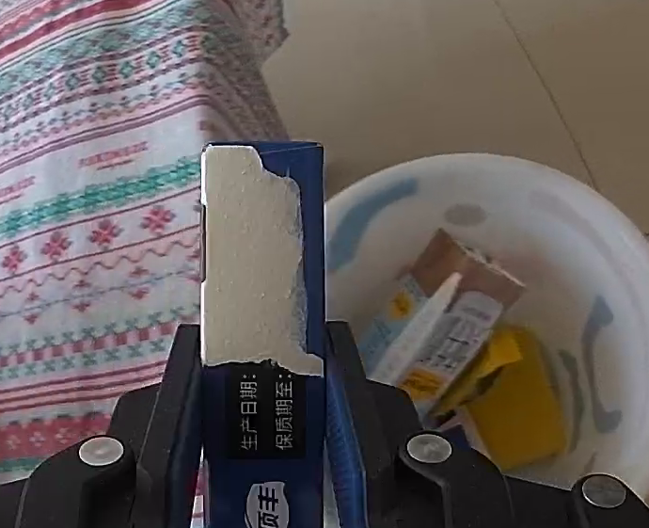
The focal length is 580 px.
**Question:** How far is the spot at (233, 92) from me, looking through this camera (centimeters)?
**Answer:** ~33.1cm.

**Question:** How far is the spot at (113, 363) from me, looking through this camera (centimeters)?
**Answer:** ~24.3cm.

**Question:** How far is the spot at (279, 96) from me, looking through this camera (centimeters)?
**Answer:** ~69.0cm.

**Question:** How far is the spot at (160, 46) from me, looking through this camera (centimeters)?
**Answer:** ~32.3cm.

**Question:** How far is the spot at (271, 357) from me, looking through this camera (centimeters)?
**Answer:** ~10.6cm.

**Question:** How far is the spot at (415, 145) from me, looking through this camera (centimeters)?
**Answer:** ~62.3cm.

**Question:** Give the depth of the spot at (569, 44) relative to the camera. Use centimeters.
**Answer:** ~62.8cm.

